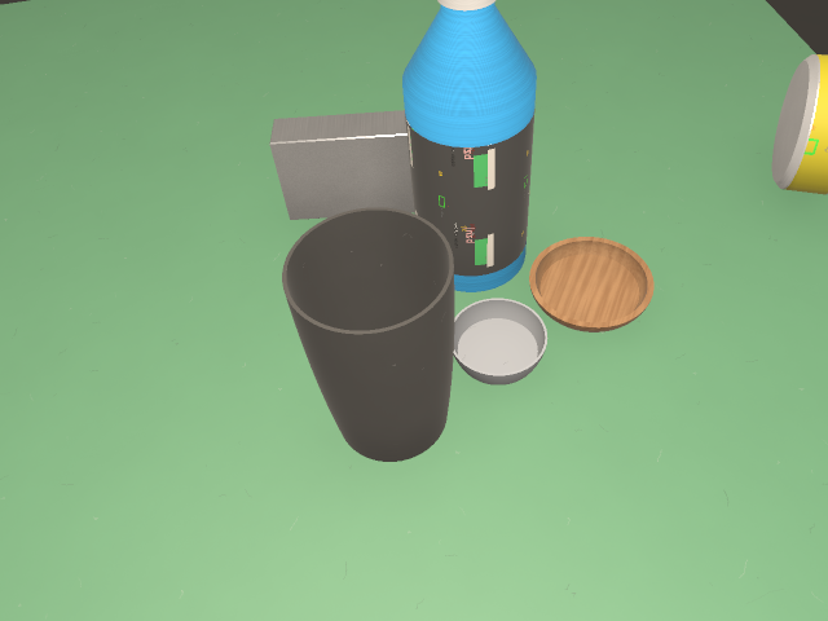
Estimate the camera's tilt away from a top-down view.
40 deg.
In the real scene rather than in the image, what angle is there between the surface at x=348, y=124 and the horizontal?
0 deg.
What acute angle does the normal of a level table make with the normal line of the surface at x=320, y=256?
89 deg.
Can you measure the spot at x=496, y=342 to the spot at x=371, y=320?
81 mm.
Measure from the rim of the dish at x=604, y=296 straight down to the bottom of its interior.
9 mm.
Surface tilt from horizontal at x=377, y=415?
86 deg.
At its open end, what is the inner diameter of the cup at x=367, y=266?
71 mm.
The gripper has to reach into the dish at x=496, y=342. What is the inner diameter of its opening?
53 mm.
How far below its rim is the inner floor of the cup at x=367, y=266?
114 mm.
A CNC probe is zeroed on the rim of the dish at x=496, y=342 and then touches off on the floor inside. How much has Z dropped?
13 mm.
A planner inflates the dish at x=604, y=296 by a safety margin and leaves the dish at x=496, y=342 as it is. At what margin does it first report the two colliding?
8 mm.
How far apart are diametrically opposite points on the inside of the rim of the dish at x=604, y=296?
67 mm.
